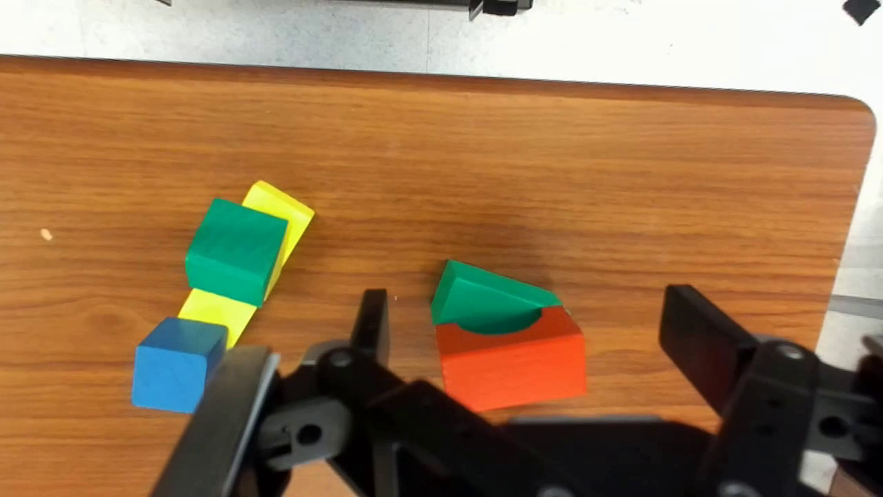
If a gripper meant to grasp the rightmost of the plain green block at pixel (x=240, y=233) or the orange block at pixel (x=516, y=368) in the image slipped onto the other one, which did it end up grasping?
The plain green block.
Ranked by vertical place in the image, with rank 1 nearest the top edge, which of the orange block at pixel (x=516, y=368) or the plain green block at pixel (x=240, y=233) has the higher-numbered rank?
The orange block.
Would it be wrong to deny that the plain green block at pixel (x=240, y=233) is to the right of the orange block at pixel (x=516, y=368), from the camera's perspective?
No.
